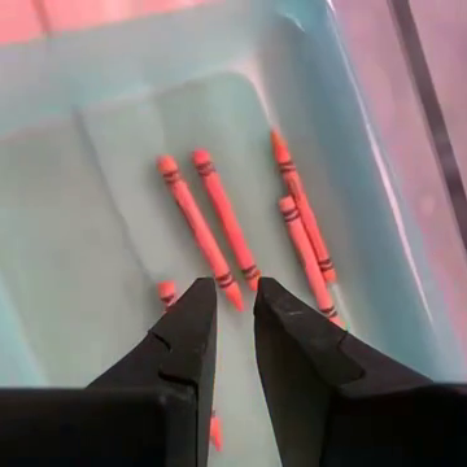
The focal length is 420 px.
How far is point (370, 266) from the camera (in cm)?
25.0
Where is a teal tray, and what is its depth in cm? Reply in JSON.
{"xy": [25, 129], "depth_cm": 20.4}
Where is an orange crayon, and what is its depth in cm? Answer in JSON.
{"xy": [287, 166], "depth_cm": 23.9}
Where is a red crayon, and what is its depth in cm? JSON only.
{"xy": [169, 169], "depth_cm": 21.8}
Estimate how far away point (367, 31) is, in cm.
137.9
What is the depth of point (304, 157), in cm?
24.6
